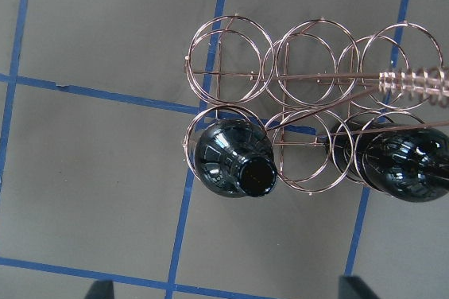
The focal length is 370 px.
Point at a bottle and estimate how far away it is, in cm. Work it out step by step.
Location: (225, 143)
Edge pixels: (235, 119), (235, 196)
Apparent span = 196 - 119 = 77 px
Real span ≈ 7.0 cm
Distance from the camera = focal length * real span / apparent span = 370 * 7.0 / 77 = 33.6 cm
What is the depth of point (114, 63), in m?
0.466
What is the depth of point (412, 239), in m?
0.501
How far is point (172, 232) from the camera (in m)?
0.487
